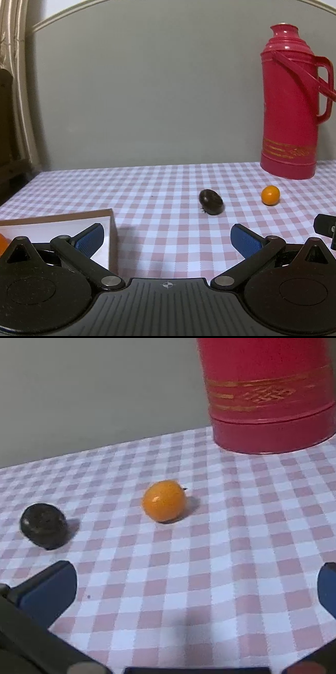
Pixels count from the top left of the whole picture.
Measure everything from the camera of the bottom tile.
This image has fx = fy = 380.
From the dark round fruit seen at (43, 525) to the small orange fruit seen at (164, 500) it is 4 inches.
